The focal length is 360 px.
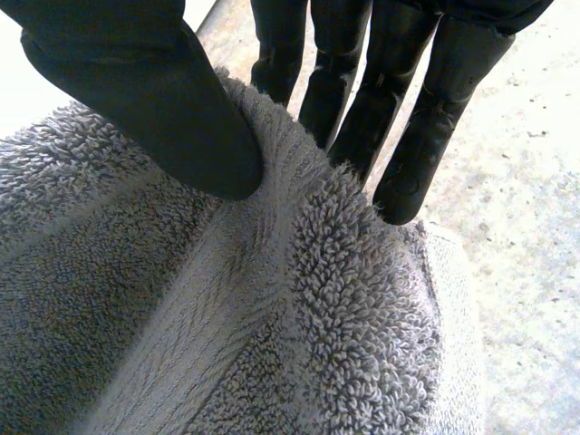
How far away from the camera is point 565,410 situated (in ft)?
1.640

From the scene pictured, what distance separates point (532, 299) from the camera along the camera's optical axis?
0.532 m

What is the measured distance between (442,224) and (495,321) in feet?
0.551

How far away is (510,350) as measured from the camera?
53.4cm

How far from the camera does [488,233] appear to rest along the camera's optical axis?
1.861 ft

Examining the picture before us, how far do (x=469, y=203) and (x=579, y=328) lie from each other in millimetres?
230

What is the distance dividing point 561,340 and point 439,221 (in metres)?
0.237

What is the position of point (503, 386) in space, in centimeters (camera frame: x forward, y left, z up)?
(53.1, -32.5, -25.8)

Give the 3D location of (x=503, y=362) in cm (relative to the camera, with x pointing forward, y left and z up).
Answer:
(53.5, -32.8, -22.3)

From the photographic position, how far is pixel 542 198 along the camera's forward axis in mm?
545

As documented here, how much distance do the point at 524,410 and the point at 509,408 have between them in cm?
1.8

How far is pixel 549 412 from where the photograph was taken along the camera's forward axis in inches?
19.92

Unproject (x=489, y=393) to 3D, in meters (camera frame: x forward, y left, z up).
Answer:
(0.536, -0.308, -0.272)

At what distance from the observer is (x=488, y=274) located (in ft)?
1.835

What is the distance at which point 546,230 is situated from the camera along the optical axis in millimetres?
537

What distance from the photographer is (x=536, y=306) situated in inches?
20.81

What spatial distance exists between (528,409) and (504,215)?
287 mm
